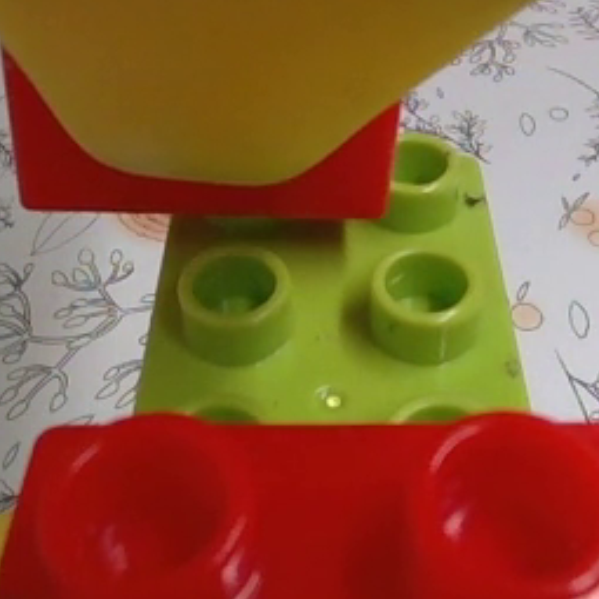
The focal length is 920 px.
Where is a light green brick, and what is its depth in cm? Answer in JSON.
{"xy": [341, 299], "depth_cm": 8.1}
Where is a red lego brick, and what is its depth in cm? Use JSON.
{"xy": [330, 581], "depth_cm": 5.0}
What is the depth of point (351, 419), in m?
0.071
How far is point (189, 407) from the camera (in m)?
0.071
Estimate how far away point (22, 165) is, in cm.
7.6
